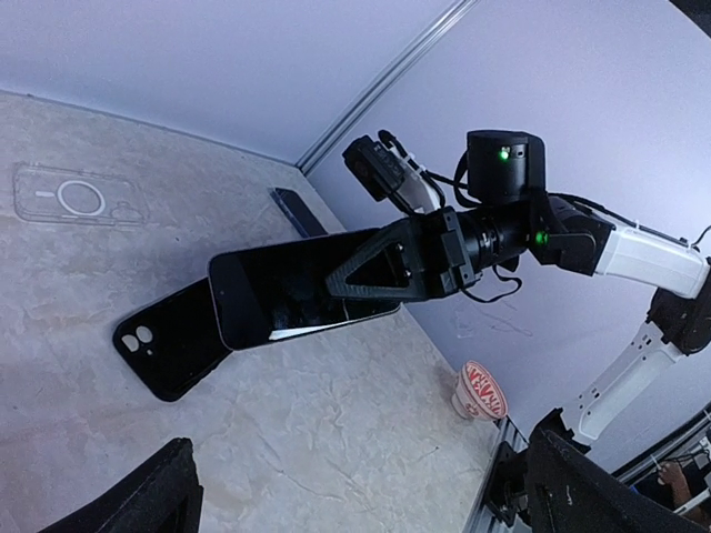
1. What margin of depth does the spot at pixel 113,97 have over the spot at pixel 126,356 in inches? Just the number.
7.9
2. Depth to the spot at pixel 99,468, please. Give it in inches. Just the number.
7.5
3. whats closer to the camera the spot at pixel 313,97 or the spot at pixel 512,489
spot at pixel 512,489
